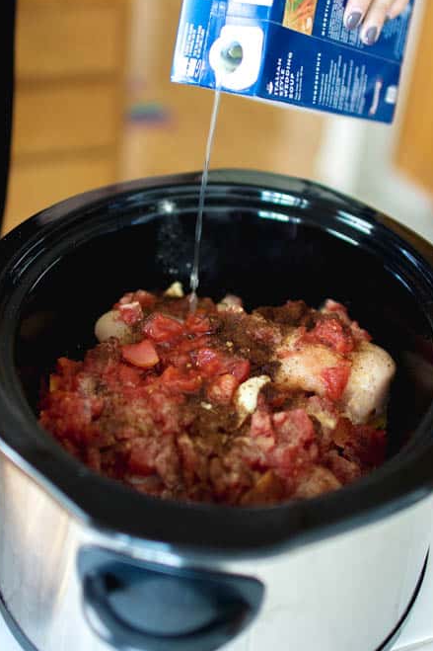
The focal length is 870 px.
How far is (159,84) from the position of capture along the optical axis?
13.0ft

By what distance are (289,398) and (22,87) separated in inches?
72.9

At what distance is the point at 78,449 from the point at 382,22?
1.83ft

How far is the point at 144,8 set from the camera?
4065 millimetres

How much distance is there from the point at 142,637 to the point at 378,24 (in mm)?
672

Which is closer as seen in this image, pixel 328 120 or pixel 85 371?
pixel 85 371

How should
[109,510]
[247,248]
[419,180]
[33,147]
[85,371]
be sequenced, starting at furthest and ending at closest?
[419,180] → [33,147] → [247,248] → [85,371] → [109,510]

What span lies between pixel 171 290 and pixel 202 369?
0.55 ft

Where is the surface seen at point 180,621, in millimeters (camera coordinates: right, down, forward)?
(-24, 196, 577)

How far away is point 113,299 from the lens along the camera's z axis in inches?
38.3

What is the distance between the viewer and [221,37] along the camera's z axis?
0.82 meters

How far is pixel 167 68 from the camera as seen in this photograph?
390 cm

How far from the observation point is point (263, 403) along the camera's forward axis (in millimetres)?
806

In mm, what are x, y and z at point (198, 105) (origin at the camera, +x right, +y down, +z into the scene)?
(-79, -978, 3857)

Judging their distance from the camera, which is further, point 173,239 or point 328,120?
point 328,120

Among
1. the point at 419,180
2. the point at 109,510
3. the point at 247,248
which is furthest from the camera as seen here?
the point at 419,180

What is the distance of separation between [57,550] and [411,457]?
0.85 ft

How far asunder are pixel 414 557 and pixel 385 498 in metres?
0.15

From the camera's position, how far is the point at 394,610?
715mm

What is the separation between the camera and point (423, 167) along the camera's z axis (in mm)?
3160

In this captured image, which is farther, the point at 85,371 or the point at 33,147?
the point at 33,147

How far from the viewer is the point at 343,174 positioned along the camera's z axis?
327 centimetres

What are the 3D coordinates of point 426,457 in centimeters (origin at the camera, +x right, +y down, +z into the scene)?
(15, 9, 61)
